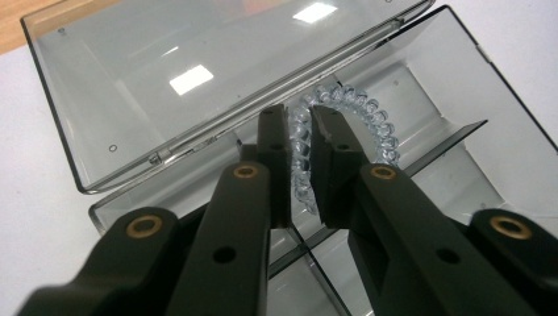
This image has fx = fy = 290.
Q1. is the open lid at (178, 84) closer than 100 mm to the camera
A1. No.

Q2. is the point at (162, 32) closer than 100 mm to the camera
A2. No.

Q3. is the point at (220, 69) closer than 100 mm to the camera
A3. No.

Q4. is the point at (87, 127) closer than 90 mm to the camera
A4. No.

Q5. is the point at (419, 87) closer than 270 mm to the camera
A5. Yes.

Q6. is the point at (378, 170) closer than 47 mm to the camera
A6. No.

